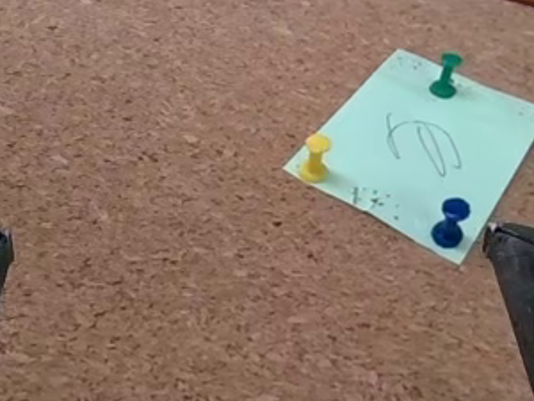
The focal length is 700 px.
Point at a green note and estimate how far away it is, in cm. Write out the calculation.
Pixel: (419, 152)
Edges: (345, 100), (506, 188)
Size in pixels = √((506 − 345)² + (188 − 100)²) = 183 px
Physical size ≈ 5.0 cm
Distance = focal length × physical size ÷ size in pixels = 700 × 5.0 ÷ 183 = 19.1 cm
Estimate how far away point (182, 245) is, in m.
0.163
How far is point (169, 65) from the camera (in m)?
0.212
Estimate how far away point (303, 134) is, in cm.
19.4
